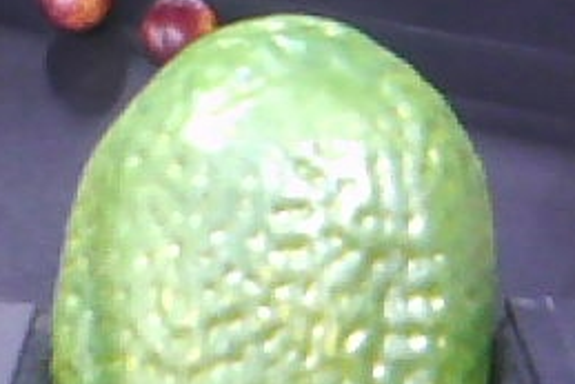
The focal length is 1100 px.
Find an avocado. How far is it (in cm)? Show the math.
Position in the image: (271, 298)
Endpoints: (52, 335), (493, 335)
Apparent size = 493 - 52 = 441 px
Real size: about 4.9 cm
Distance from the camera = focal length * real size / apparent size = 1100 * 4.9 / 441 = 12.2 cm
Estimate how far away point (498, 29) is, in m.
0.86
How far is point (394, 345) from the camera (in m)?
0.12
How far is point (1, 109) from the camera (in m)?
0.84
